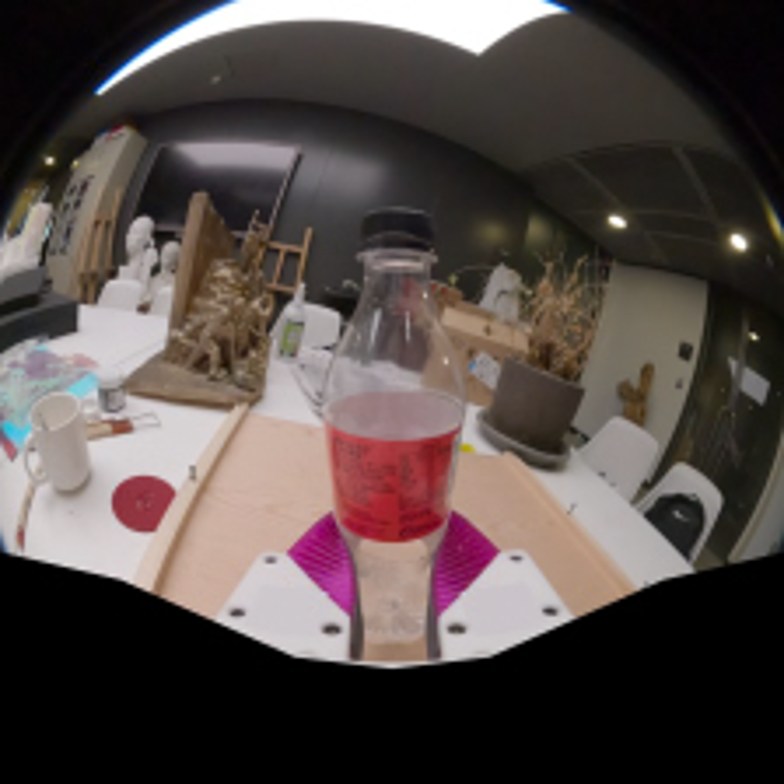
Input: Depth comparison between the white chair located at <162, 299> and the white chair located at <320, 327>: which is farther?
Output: Farther: the white chair located at <320, 327>
